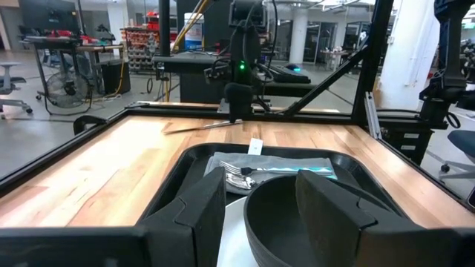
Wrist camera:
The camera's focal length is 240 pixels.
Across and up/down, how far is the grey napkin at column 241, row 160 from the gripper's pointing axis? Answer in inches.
The alignment correction needed for the grey napkin at column 241, row 160 in the gripper frame is 0.3 inches left and 6.1 inches down.
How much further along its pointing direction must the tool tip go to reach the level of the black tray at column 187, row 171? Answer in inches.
I'd say 12.9 inches.
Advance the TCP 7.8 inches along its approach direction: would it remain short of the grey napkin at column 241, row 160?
yes
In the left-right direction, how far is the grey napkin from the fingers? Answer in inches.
0.3 inches left to line up with the grey napkin.
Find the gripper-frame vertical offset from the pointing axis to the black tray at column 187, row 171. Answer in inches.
The TCP, moving up or down in the end effector's frame to center on the black tray at column 187, row 171, needs to go 6.9 inches down.
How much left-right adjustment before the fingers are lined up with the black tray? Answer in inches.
Approximately 4.5 inches left.
